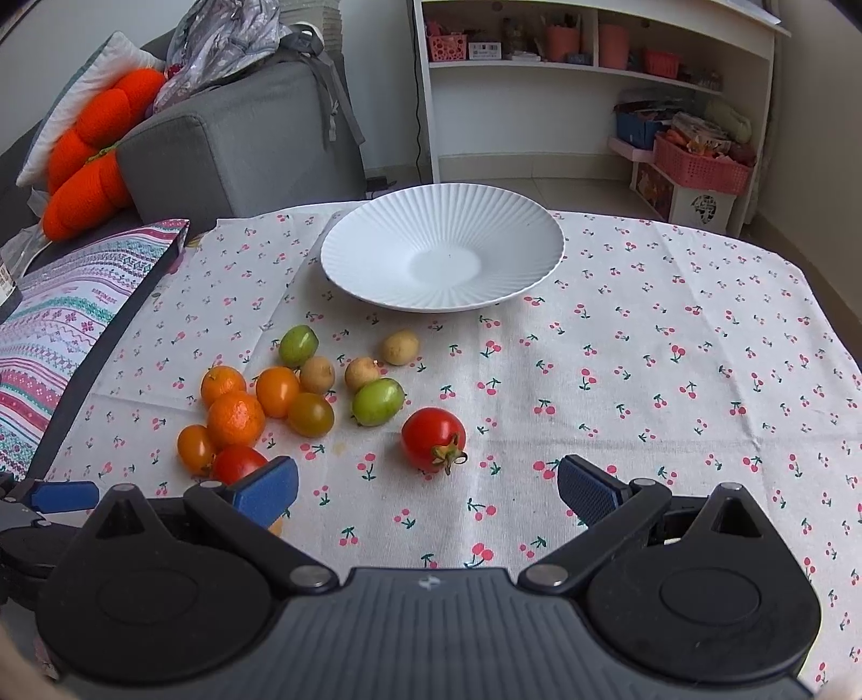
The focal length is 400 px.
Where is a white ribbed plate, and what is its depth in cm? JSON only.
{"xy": [450, 246], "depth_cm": 38.0}
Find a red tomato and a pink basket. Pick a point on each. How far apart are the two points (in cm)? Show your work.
Red tomato: pixel (432, 433), depth ≈ 21.9 cm
Pink basket: pixel (693, 171), depth ≈ 83.2 cm
Offset in the image plane ≈ 93.1 cm
Depth offset = 83.2 − 21.9 = 61.3 cm
Total distance = √(offset in the image plane² + depth offset²) = √(93.1² + 61.3²) = 111.5 cm
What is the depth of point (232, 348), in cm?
32.8
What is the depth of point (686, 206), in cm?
93.8
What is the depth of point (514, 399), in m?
0.27
